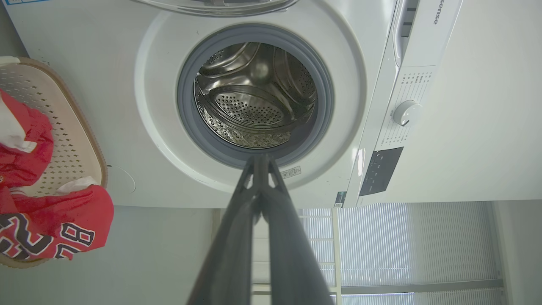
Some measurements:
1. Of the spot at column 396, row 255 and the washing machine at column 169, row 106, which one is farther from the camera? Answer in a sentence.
Of the washing machine at column 169, row 106 and the spot at column 396, row 255, the more distant from the viewpoint is the spot at column 396, row 255.
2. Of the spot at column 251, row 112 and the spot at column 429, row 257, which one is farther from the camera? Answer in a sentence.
Of the spot at column 429, row 257 and the spot at column 251, row 112, the more distant from the viewpoint is the spot at column 429, row 257.
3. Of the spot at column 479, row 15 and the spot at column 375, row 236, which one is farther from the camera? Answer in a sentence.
Of the spot at column 375, row 236 and the spot at column 479, row 15, the more distant from the viewpoint is the spot at column 375, row 236.
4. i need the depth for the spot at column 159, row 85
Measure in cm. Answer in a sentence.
The spot at column 159, row 85 has a depth from the camera of 43.8cm.
